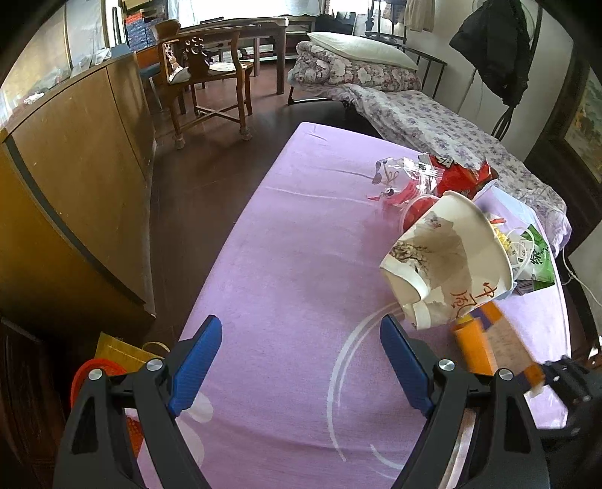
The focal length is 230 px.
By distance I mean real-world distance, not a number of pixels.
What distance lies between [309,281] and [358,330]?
0.05 meters

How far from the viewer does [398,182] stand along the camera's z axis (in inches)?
7.28

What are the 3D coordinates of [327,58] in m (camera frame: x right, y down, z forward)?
(0.138, -1.068, 0.902)

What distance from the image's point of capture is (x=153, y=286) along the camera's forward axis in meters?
0.69

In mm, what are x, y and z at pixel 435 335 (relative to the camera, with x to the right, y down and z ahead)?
(108, 64, 157)

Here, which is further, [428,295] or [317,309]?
[317,309]

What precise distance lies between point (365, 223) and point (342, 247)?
40mm

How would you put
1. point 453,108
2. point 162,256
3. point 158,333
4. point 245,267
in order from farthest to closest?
point 453,108, point 162,256, point 158,333, point 245,267

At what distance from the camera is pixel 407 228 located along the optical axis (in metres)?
0.17

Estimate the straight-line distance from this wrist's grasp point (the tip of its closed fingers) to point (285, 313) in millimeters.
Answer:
37

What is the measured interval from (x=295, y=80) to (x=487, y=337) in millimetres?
1588

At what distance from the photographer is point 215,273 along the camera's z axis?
0.18 m

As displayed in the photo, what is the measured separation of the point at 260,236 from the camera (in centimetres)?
20.1

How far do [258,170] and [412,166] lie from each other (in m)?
0.97

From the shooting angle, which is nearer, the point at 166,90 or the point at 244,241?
the point at 244,241

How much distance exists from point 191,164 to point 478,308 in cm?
127.7

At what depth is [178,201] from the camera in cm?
91.3

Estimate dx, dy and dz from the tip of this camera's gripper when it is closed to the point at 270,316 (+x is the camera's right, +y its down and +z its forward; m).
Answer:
(-0.022, 0.009, 0.032)

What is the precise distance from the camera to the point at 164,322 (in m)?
0.63

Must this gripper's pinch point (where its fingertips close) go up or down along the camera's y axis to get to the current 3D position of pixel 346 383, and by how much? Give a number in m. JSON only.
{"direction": "down", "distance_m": 0.051}

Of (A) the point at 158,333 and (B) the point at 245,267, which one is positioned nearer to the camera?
(B) the point at 245,267

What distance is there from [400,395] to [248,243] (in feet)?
0.56

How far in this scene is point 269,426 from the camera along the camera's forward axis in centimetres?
12.0

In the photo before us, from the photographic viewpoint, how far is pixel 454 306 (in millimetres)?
130

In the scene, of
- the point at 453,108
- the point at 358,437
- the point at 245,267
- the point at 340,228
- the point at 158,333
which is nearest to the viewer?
the point at 358,437

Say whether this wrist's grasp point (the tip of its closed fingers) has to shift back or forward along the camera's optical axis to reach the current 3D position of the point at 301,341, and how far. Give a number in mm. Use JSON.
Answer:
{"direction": "forward", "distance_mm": 23}

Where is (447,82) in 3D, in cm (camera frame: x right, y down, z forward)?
(110.1, -131.4, 111.0)
